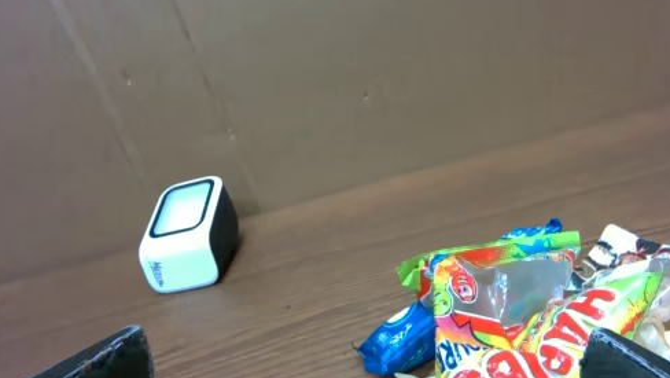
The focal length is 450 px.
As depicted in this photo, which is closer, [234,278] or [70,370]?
[70,370]

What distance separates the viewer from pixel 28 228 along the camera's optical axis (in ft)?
2.278

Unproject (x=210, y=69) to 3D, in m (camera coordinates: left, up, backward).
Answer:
(0.160, 0.155, -0.589)

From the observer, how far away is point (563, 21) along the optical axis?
547mm

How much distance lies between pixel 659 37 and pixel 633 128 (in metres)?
0.127

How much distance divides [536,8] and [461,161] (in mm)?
215

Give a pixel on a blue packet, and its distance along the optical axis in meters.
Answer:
[400, 338], 0.301 meters

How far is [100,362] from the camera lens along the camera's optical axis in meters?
0.081

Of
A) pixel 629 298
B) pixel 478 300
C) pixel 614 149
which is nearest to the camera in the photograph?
pixel 629 298

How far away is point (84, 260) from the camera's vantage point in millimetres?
713

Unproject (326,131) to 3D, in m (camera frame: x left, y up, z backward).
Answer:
(0.011, 0.080, -0.618)

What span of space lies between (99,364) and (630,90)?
2.266 feet

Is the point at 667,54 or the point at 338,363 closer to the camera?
the point at 338,363

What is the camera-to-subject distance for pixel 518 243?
31.8cm

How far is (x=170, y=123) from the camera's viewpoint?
2.039 feet

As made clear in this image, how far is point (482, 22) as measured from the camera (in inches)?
21.76

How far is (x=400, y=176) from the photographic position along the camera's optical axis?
63.4 cm

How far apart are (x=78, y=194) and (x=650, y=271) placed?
700mm

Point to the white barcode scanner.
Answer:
(187, 232)

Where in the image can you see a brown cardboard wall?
(339, 66)
